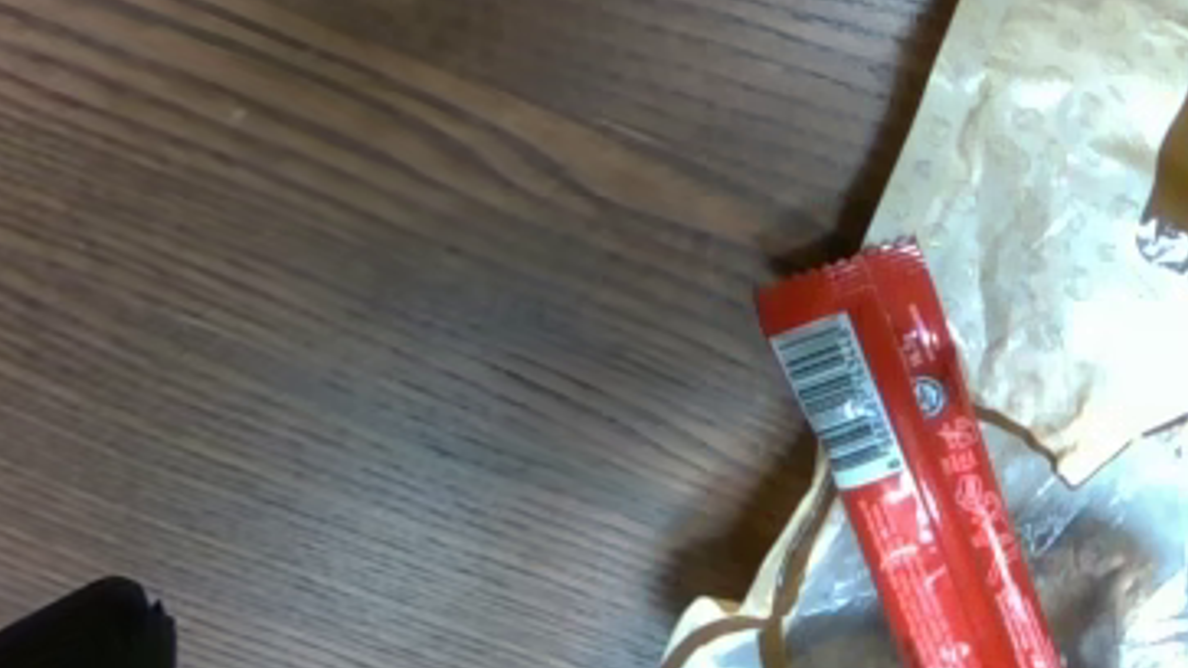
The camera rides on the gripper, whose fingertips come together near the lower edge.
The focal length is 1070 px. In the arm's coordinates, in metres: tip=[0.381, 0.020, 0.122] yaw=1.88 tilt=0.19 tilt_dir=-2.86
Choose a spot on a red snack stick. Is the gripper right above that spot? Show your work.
Red snack stick: at (855, 325)
Spot straight below the gripper: (702, 265)
Offset right in the picture ≈ 0.029 m
Offset up in the picture ≈ -0.006 m
Picture right, in the arm's axes = (cos(yaw), sin(yaw)) = (cos(1.88), sin(1.88)) = (-0.304, 0.953)
Picture up, in the arm's axes = (-sin(yaw), cos(yaw)) = (-0.953, -0.304)
Move = offset right * picture right + offset up * picture up = 0.029 * (-0.304, 0.953) + (-0.006) * (-0.953, -0.304) = (-0.003, 0.029) m
New position = tip + move = (0.381, 0.020) + (-0.003, 0.029) = (0.378, 0.049) m
Distance to move = sqrt((-0.003)^2 + 0.029^2) = 0.029 m
Lined up (within 0.02 m)? 0.029 >= 0.02, so no
